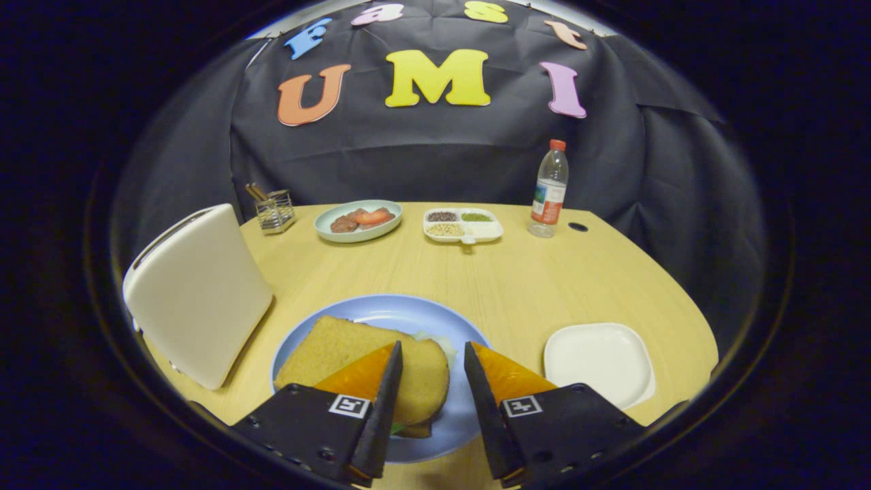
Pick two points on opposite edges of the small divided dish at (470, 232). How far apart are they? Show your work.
Real span ≈ 16.3 cm
Edge pixels: (423, 225), (501, 225)
Span in pixels = 501 - 423 = 78 px
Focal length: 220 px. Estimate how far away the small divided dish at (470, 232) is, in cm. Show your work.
Distance from the camera = focal length · real span / span in pixels = 220 · 16.3 / 78 = 46.0 cm
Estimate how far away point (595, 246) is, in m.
0.40
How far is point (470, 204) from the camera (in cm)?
60.8
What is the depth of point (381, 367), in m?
0.10
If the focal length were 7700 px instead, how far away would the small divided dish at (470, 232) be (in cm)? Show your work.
Distance from the camera = focal length · real span / span in pixels = 7700 · 16.3 / 78 = 1609.1 cm
